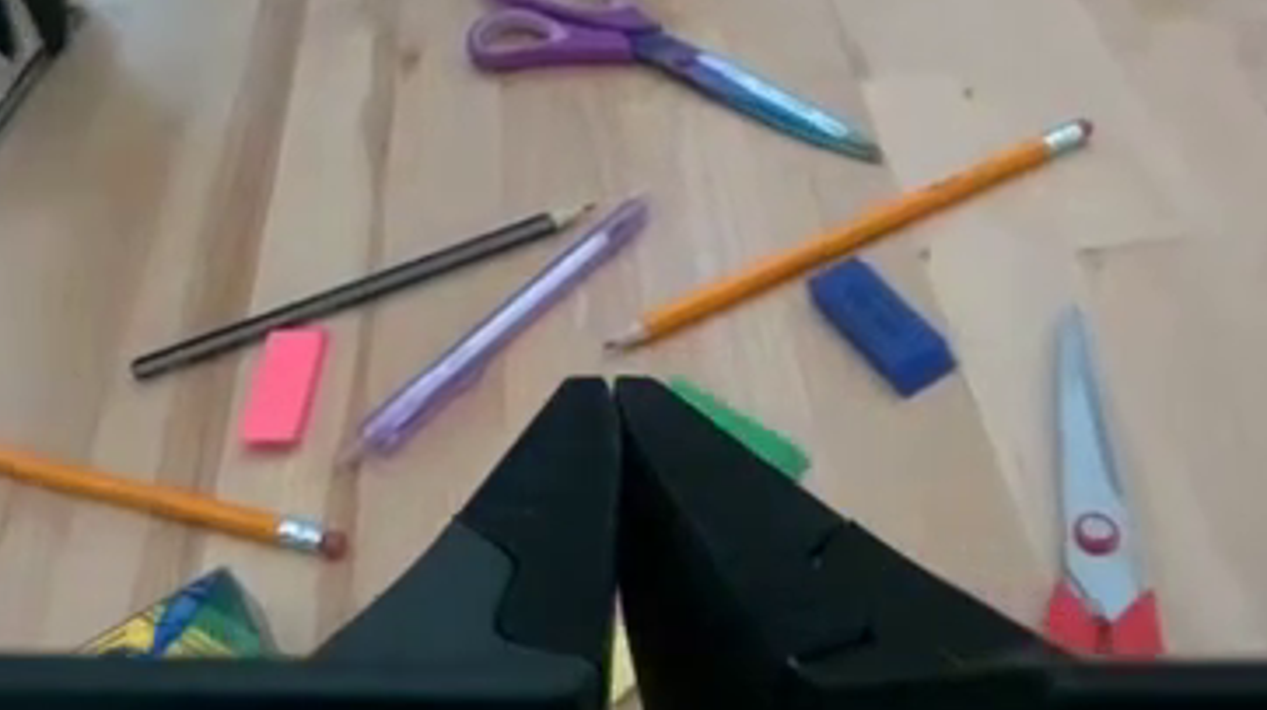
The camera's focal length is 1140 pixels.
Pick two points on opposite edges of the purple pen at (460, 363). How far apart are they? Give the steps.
Real span ≈ 13.7 cm
Endpoints: (349, 463), (643, 199)
Span in the image = √((643 - 349)² + (463 - 199)²) = 395 px
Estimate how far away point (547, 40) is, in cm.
48.2
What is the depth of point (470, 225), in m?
0.42
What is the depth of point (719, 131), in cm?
43.3
